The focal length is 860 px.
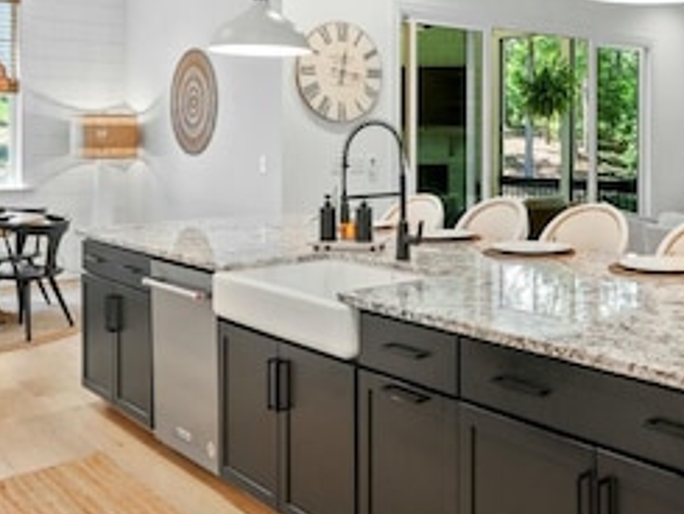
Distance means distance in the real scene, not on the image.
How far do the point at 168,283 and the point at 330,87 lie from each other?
2626 mm

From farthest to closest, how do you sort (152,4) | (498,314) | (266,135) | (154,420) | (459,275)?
1. (152,4)
2. (266,135)
3. (154,420)
4. (459,275)
5. (498,314)

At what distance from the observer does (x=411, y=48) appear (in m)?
6.29

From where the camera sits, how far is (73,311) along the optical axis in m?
6.70

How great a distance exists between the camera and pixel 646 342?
5.92ft

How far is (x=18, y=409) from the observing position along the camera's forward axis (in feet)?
15.1

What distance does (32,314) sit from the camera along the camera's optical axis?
673 cm

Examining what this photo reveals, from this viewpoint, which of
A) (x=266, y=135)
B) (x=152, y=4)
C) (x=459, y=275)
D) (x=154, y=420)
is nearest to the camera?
(x=459, y=275)

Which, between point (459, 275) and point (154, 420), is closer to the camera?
point (459, 275)

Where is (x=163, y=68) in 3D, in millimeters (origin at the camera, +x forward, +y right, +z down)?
(7263, -1407, -1554)

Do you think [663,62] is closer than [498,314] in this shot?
No

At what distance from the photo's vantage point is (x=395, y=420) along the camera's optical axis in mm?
2408

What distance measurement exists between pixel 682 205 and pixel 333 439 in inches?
261

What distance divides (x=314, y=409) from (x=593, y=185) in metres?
5.41

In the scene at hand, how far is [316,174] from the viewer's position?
5897 mm

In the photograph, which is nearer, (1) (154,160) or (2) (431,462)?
(2) (431,462)

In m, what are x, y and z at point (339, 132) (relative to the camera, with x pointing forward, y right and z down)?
(5.98, 0.00, -0.86)

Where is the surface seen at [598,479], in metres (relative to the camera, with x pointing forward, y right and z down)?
(1.78, 0.53, 0.46)

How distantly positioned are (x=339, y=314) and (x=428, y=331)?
38 centimetres

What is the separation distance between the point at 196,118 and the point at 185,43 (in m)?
0.63

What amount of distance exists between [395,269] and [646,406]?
1476 millimetres

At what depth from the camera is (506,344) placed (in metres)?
1.98

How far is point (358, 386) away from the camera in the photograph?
2540 millimetres
